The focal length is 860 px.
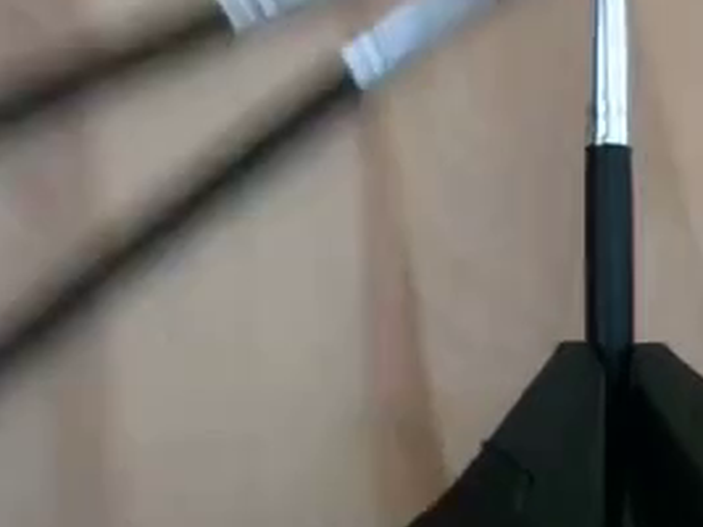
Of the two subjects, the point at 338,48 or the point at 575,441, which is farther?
the point at 338,48

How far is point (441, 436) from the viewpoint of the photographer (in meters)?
0.124

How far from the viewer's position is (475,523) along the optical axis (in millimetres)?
62

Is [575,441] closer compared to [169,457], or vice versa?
[575,441]

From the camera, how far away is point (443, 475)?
12.2cm

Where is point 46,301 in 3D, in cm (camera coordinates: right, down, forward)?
(-4.4, 0.5, 13.8)

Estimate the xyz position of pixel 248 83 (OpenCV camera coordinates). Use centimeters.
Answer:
(-1.6, -2.9, 14.2)

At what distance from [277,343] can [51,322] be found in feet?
0.110

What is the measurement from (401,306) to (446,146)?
0.087ft

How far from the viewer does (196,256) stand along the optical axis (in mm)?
136

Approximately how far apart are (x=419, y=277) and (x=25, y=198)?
62 mm

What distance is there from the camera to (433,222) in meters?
0.132

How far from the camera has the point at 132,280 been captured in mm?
137

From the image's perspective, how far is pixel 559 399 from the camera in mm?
83

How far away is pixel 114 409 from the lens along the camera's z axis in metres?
0.133

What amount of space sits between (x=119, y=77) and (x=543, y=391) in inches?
3.66

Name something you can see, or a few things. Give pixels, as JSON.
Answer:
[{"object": "thin brush", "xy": [604, 67]}]
